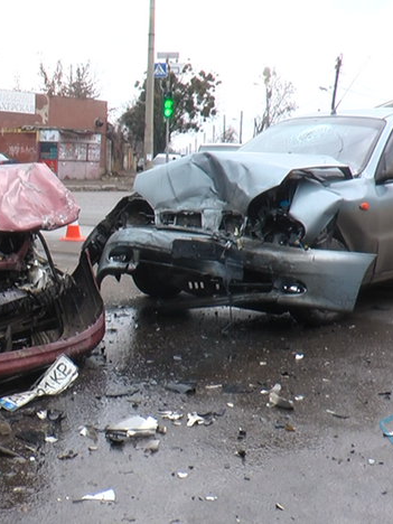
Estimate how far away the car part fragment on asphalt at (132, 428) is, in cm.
383.8
